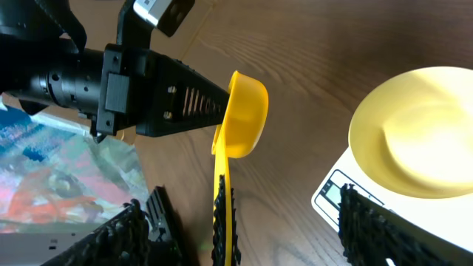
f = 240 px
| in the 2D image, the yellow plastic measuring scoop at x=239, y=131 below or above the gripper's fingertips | above |
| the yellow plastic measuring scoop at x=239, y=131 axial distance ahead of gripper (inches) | 3.3 |
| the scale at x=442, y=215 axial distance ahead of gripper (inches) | 3.8 |
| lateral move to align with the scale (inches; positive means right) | +7.5 |
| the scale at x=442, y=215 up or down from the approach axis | down |
